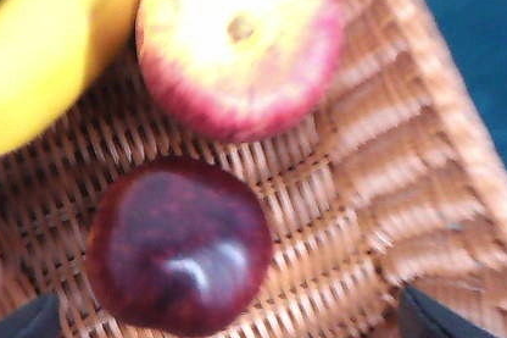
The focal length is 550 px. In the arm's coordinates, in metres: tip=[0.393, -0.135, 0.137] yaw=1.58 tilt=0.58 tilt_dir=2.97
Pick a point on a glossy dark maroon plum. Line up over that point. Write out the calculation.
Glossy dark maroon plum: pixel (179, 245)
Going straight down, the gripper lands at: (219, 303)
Error right in the picture ≈ -0.012 m
Error up in the picture ≈ 0.016 m
Picture right, in the arm's axes = (cos(yaw), sin(yaw)) = (cos(1.58), sin(1.58)) = (-0.009, 1.000)
Picture up, in the arm's axes = (-sin(yaw), cos(yaw)) = (-1.000, -0.009)
Move = error right · picture right + error up · picture up = -0.012 · (-0.009, 1.000) + 0.016 · (-1.000, -0.009) = (-0.016, -0.012) m
Target = tip + move = (0.393, -0.135) + (-0.016, -0.012) = (0.377, -0.147) m
Length of the move = √((-0.016)² + (-0.012)²) = 0.02000 m
Lined up before the move (within 0.02 m)? 0.02000 ≥ 0.02, so no
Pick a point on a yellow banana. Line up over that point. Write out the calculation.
Yellow banana: pixel (44, 20)
Going straight down, the gripper lands at: (219, 303)
Error right in the picture ≈ -0.056 m
Error up in the picture ≈ 0.091 m
Picture right, in the arm's axes = (cos(yaw), sin(yaw)) = (cos(1.58), sin(1.58)) = (-0.009, 1.000)
Picture up, in the arm's axes = (-sin(yaw), cos(yaw)) = (-1.000, -0.009)
Move = error right · picture right + error up · picture up = -0.056 · (-0.009, 1.000) + 0.091 · (-1.000, -0.009) = (-0.090, -0.057) m
Target = tip + move = (0.393, -0.135) + (-0.090, -0.057) = (0.303, -0.192) m
Length of the move = √((-0.090)² + (-0.057)²) = 0.107 m
Lined up before the move (within 0.02 m)? 0.107 ≥ 0.02, so no
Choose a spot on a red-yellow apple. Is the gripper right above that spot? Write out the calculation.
Red-yellow apple: pixel (237, 28)
Going straight down, the gripper lands at: (219, 303)
Error right in the picture ≈ 0.005 m
Error up in the picture ≈ 0.082 m
Picture right, in the arm's axes = (cos(yaw), sin(yaw)) = (cos(1.58), sin(1.58)) = (-0.009, 1.000)
Picture up, in the arm's axes = (-sin(yaw), cos(yaw)) = (-1.000, -0.009)
Move = error right · picture right + error up · picture up = 0.005 · (-0.009, 1.000) + 0.082 · (-1.000, -0.009) = (-0.082, 0.004) m
Target = tip + move = (0.393, -0.135) + (-0.082, 0.004) = (0.311, -0.131) m
Length of the move = √((-0.082)² + 0.004²) = 0.082 m
Lined up (within 0.02 m)? 0.082 ≥ 0.02, so no
